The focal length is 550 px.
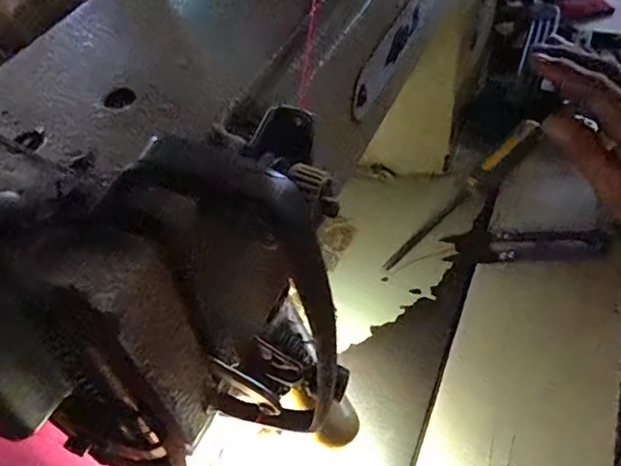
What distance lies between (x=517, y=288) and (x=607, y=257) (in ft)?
0.218

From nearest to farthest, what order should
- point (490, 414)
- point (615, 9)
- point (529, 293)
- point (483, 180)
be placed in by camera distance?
point (490, 414)
point (529, 293)
point (483, 180)
point (615, 9)

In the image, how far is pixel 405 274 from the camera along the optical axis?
36.2 cm

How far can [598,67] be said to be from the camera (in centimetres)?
35.8

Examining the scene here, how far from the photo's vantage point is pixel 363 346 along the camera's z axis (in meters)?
0.330

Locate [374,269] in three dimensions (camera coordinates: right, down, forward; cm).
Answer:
(4.3, 2.4, 36.6)

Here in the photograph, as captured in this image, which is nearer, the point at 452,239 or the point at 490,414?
the point at 490,414

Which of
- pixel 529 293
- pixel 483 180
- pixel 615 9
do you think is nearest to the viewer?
pixel 529 293

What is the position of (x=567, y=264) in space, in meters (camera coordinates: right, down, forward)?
(0.167, 0.020, 0.361)

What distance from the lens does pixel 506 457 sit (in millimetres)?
283

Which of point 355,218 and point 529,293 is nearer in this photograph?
point 529,293

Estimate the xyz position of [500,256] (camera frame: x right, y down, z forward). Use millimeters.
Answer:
(125, 15, 364)

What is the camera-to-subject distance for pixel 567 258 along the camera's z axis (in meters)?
0.366

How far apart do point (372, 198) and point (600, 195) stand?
0.151 metres

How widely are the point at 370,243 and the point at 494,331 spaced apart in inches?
3.88

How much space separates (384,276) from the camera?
14.31 inches

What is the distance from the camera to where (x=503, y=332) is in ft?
1.093

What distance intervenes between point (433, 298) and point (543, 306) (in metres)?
0.068

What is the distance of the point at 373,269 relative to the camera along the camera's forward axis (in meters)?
0.366

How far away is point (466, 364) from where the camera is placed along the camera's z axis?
31.9cm

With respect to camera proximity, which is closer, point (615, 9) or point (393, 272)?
point (393, 272)

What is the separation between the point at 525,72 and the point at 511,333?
178 millimetres

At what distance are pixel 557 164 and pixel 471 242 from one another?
0.076m
